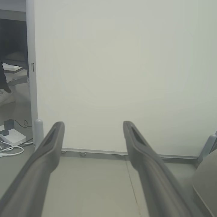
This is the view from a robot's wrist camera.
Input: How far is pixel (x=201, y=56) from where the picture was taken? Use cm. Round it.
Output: 66 cm.
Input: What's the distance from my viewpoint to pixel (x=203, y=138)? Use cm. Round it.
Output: 86 cm.
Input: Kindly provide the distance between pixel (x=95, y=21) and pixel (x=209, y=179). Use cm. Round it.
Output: 73 cm.
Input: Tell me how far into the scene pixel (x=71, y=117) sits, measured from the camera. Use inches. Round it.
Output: 28 in.
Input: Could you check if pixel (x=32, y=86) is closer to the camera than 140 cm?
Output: Yes.
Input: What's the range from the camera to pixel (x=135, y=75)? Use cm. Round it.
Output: 66 cm.
